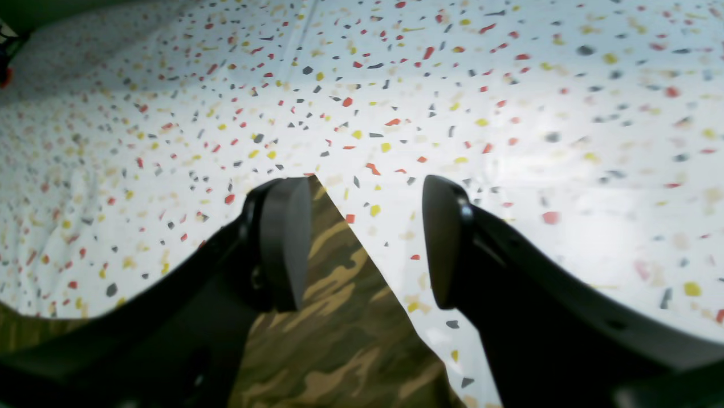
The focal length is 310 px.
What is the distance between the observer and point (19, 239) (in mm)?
386

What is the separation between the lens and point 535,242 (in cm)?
25.3

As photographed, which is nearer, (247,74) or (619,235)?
(619,235)

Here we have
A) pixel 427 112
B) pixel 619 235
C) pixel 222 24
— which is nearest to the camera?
pixel 619 235

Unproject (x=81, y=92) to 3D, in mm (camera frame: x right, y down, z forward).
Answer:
(-470, -188, 518)

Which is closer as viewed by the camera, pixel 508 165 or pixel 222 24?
pixel 508 165

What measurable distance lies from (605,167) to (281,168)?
311 millimetres

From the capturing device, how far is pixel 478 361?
0.224 m

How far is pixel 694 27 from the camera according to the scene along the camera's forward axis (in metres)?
0.310

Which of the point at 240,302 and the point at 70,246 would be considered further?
the point at 70,246

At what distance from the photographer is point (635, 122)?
279mm

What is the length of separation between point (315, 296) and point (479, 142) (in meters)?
0.214

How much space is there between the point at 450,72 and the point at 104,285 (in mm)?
444

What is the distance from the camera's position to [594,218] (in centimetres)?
25.0

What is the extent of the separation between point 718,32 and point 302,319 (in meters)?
0.486

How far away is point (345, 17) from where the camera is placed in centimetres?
44.7

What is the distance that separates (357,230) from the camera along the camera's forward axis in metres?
0.296

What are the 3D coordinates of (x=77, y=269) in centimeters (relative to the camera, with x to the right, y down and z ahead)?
(-31.8, 7.3, 34.6)

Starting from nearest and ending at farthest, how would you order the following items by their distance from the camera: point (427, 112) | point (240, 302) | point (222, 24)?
1. point (240, 302)
2. point (427, 112)
3. point (222, 24)

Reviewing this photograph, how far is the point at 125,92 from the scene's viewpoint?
19.26 inches

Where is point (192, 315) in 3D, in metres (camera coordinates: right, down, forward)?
(-0.034, 0.022, 0.062)

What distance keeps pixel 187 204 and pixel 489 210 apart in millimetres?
323
